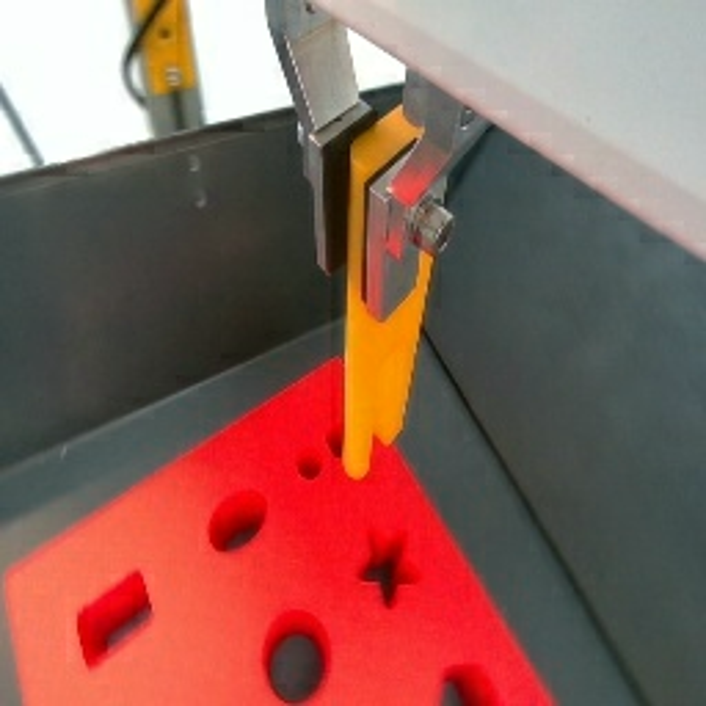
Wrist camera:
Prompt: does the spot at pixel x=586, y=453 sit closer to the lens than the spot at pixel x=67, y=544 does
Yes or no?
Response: No

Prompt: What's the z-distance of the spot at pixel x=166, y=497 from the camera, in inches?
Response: 10.5 inches

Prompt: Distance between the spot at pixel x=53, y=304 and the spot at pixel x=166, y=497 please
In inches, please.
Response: 4.9 inches

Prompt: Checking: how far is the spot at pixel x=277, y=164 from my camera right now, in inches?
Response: 12.6 inches

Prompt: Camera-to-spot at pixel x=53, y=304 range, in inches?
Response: 11.1 inches

